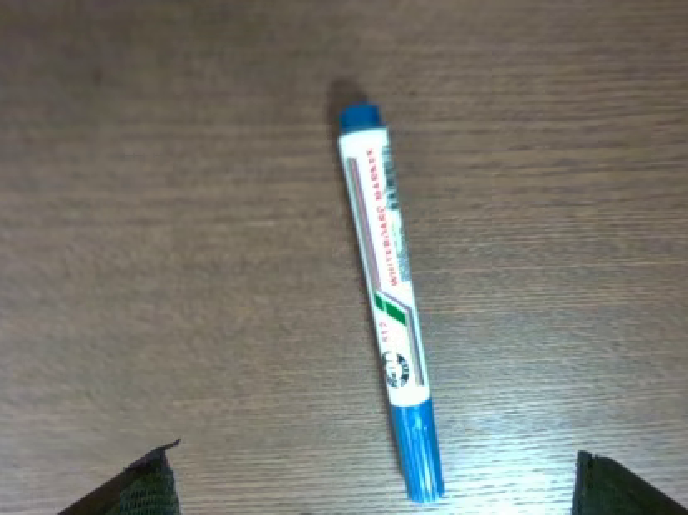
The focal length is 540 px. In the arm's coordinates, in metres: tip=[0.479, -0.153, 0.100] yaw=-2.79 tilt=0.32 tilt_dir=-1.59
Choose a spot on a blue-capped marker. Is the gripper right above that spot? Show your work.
Blue-capped marker: pixel (364, 135)
Going straight down, the gripper lands at: (347, 345)
Gap right in the image ≈ 0.004 m
Gap up in the image ≈ 0.072 m
Image right, in the arm's axes = (cos(yaw), sin(yaw)) = (cos(-2.79), sin(-2.79)) = (-0.939, -0.344)
Image up, in the arm's axes = (-sin(yaw), cos(yaw)) = (0.344, -0.939)
Move = gap right * image right + gap up * image up = 0.004 * (-0.939, -0.344) + 0.072 * (0.344, -0.939) = (0.021, -0.069) m
Goal = tip + move = (0.479, -0.153) + (0.021, -0.069) = (0.500, -0.222) m
Length of the move = sqrt(0.021^2 + (-0.069)^2) = 0.072 m
Lined up (within 0.02 m)? 0.072 >= 0.02, so no
